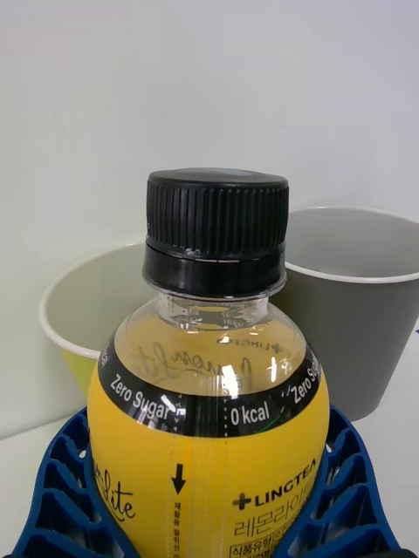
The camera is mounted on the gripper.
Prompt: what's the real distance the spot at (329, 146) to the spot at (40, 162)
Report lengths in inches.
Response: 14

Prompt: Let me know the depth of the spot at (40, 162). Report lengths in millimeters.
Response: 331

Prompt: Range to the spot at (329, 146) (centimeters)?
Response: 45

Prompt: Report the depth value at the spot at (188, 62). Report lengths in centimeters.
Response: 35

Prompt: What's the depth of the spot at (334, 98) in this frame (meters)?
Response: 0.42

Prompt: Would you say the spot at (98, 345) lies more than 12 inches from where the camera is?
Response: yes

